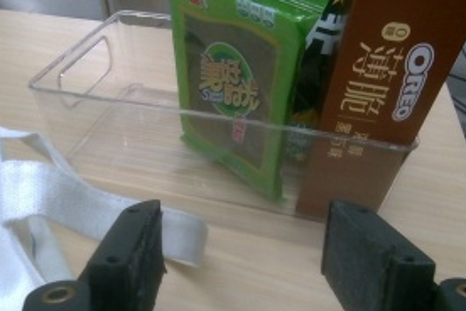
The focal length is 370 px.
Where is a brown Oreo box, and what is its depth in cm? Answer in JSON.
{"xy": [404, 34], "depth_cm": 17.1}
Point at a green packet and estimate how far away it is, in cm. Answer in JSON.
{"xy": [238, 38], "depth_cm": 21.5}
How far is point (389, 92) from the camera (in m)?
0.190
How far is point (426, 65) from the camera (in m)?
0.177
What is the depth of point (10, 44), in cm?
48.4
